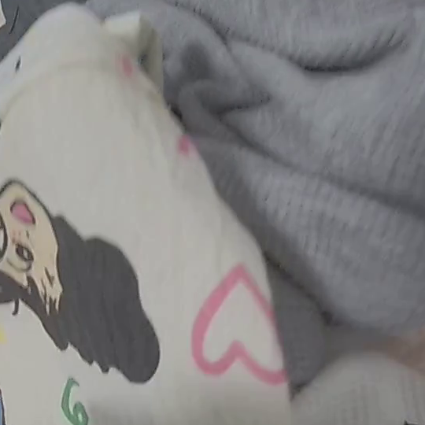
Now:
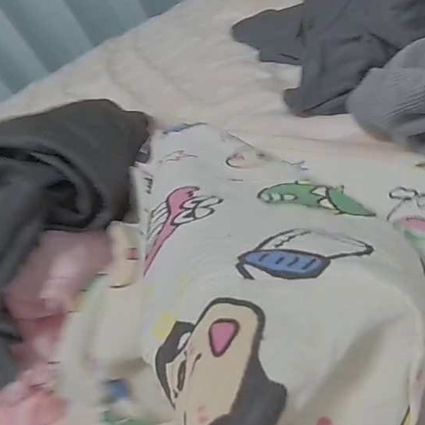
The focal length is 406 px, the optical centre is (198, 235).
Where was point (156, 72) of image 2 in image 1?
out of view
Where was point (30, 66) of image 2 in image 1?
out of view
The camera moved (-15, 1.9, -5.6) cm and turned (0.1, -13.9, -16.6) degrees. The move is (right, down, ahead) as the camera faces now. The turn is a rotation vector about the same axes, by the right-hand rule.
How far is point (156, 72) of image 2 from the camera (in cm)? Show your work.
Match in image 1: out of view, so can't triangulate
Depth by eye ~ 63.4 cm
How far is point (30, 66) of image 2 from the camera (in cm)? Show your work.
Match in image 1: out of view, so can't triangulate
Depth by eye ~ 127.1 cm
